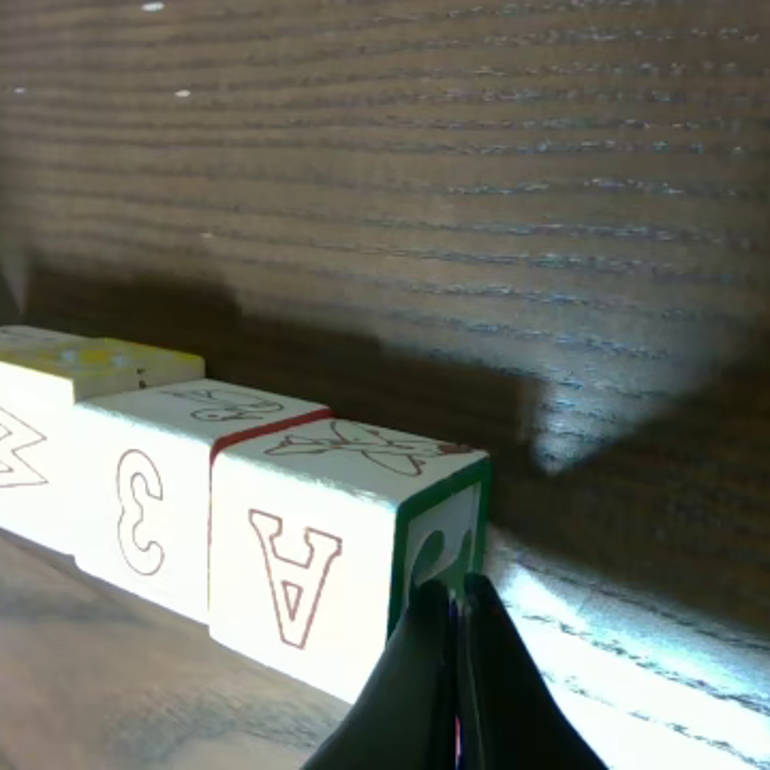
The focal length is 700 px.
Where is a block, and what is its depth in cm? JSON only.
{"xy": [349, 499], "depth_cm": 8.5}
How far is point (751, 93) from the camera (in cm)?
8.6
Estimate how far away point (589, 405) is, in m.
0.10
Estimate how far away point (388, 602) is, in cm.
8.5
